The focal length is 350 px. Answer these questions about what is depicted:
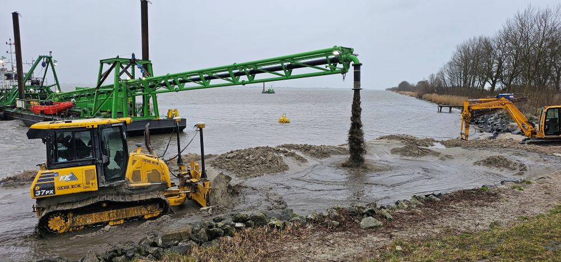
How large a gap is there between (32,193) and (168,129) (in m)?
19.7

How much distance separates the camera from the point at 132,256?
19.9ft

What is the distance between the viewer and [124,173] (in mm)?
8195

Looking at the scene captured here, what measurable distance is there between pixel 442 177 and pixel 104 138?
36.0 ft

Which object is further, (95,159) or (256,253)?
(95,159)

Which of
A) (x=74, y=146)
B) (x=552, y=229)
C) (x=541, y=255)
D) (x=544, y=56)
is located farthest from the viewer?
(x=544, y=56)

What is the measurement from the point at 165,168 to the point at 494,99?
60.5 feet

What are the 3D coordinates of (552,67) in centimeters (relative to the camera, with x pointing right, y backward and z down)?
(2938, -3794, -691)

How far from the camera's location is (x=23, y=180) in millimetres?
12484

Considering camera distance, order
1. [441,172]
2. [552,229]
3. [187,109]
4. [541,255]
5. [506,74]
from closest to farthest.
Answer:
[541,255], [552,229], [441,172], [506,74], [187,109]

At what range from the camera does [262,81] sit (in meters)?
14.2

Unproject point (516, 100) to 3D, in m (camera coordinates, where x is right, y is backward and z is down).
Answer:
(14.85, -22.03, -1.90)

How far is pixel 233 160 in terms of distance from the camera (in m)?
14.1

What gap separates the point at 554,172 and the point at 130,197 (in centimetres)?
1330

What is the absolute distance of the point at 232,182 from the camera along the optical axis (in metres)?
11.9

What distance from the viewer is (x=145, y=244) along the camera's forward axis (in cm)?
644

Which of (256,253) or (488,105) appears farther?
(488,105)

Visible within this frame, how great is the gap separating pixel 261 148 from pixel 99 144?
8.31 meters

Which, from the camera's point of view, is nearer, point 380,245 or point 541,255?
point 541,255

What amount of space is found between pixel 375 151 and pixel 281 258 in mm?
11764

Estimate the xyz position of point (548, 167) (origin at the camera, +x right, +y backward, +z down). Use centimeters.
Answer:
(973, -1274, 132)

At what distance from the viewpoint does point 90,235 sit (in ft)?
24.5

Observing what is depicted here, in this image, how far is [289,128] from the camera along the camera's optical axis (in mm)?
31719
